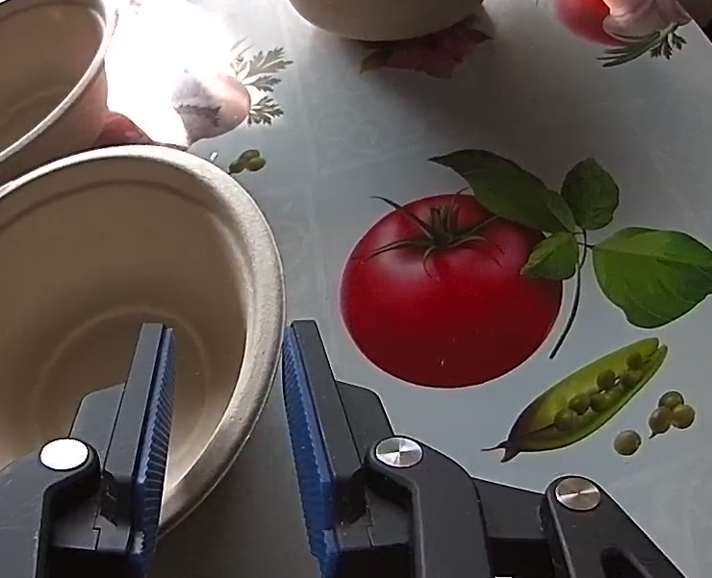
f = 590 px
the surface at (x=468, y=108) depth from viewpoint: 21.8 cm.
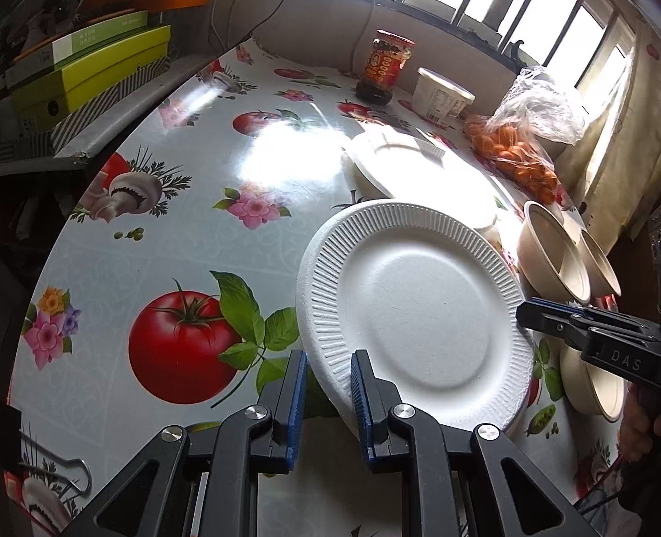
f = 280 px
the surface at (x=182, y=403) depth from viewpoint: 11.7 cm.
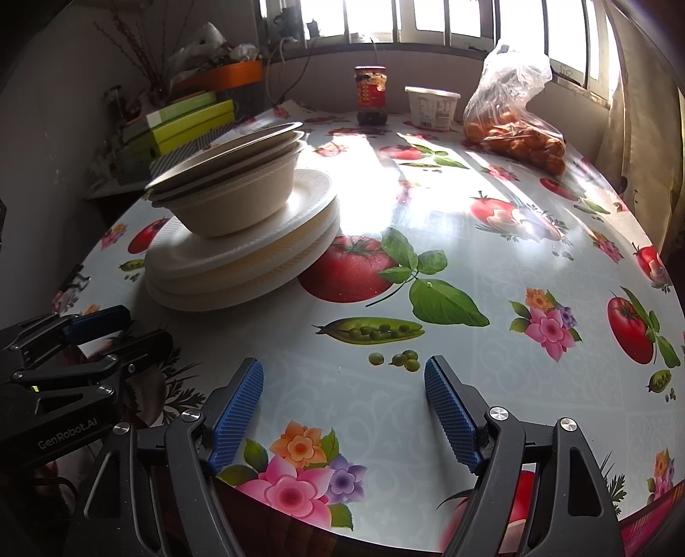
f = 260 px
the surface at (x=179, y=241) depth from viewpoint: 19.6 cm.
